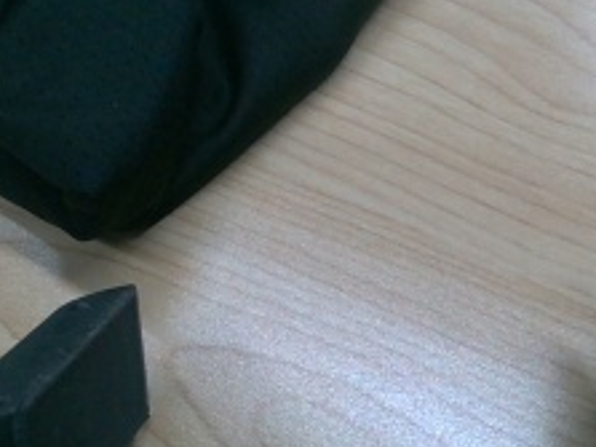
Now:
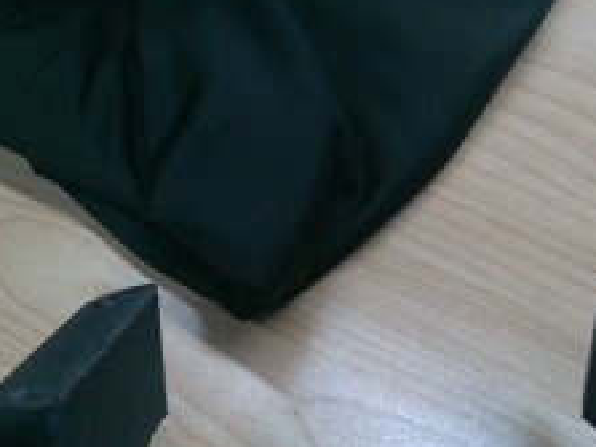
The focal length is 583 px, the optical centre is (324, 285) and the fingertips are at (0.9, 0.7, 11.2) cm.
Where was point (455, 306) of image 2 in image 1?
[349, 234]
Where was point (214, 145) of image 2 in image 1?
[45, 33]
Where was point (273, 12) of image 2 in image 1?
out of view
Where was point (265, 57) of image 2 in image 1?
out of view
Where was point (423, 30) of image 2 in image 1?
out of view
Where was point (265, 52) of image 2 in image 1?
out of view
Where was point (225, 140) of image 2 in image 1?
[59, 28]
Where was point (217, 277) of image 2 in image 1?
[46, 186]
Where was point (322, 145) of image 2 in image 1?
[180, 47]
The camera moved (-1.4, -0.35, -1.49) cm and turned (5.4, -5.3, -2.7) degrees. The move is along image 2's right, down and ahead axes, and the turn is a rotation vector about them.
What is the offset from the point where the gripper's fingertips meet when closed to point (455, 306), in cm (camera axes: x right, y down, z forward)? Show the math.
In image 1: (349, 234)
Lens distortion: small
With the camera's turn undone = (349, 234) rotated by (-5.4, 5.3, 2.7) degrees = (404, 291)
Disparity in x = 404 - 455 = -51 px
Pixels from centre = 404 - 324 = 80 px
Depth = (focal length * move right - pixels from centre * move ahead) / disparity = (583 * (-1.4) - 80 * (-1.49)) / (-51) = (-816.2 - (-119.2)) / (-51) = -697 / (-51) = 13.7 cm
Right of the camera = (x - centre x) * depth / focal length = (455 - 324) * 13.7 / 583 = 3.1 cm
Down from the camera = (y - centre y) * depth / focal length = (306 - 285) * 13.7 / 583 = 0.5 cm
Offset = (right, down, depth) - fingertips = (3.1, 0.5, 13.7) - (0.9, 0.7, 11.2) = (2.2, -0.2, 2.5) cm
Between the fingers? no
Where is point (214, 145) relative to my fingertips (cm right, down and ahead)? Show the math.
In image 1: (45, 33)
Lens distortion: small
With the camera's turn undone = (45, 33) rotated by (-5.4, 5.3, 2.7) degrees = (127, 93)
Disparity in x = 127 - 214 = -87 px
Pixels from centre = 127 - 324 = -197 px
Depth = (focal length * move right - pixels from centre * move ahead) / disparity = (583 * (-1.4) - (-197) * (-1.49)) / (-87) = (-816.2 - 293.53) / (-87) = -1109.73 / (-87) = 12.8 cm
Right of the camera = (x - centre x) * depth / focal length = (214 - 324) * 12.8 / 583 = -2.4 cm
Down from the camera = (y - centre y) * depth / focal length = (145 - 285) * 12.8 / 583 = -3.1 cm
Offset = (right, down, depth) - fingertips = (-2.4, -3.1, 12.8) - (0.9, 0.7, 11.2) = (-3.3, -3.8, 1.6) cm
Between the fingers? no
